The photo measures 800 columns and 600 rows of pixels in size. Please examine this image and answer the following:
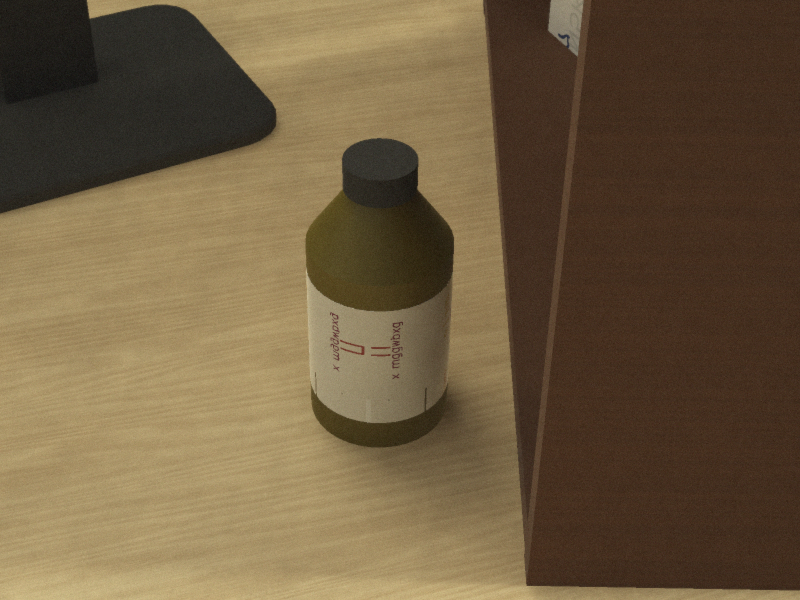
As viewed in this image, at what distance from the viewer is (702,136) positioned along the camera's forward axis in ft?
1.348

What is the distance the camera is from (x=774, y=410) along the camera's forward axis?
0.482 m

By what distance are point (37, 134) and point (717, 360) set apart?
44.8 cm

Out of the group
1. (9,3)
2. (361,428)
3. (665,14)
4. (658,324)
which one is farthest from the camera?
(9,3)

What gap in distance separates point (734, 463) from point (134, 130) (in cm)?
41.6

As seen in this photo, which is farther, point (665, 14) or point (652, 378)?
point (652, 378)

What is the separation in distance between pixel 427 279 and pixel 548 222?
17.0 centimetres

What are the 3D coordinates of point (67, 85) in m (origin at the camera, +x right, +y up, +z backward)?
(-0.194, 0.125, -0.807)

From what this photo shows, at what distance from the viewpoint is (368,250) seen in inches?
21.38

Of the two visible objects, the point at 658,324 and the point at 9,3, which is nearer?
the point at 658,324

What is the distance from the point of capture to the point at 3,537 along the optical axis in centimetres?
55.9

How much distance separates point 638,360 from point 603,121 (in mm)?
97

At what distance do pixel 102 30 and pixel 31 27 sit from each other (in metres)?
0.093

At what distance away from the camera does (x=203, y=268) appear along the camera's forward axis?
2.286 ft

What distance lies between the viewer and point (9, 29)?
2.526 feet

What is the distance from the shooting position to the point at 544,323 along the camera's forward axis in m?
0.643

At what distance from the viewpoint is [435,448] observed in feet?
1.973

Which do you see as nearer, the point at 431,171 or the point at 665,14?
the point at 665,14

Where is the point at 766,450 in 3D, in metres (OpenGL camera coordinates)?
(0.131, -0.054, -0.495)

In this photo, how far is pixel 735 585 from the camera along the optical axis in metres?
0.542

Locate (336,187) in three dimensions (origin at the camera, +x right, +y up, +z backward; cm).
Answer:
(-3.5, 6.1, -75.3)

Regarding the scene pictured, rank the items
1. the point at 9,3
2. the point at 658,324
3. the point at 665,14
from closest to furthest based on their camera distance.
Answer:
the point at 665,14 < the point at 658,324 < the point at 9,3

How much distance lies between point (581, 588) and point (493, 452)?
80mm
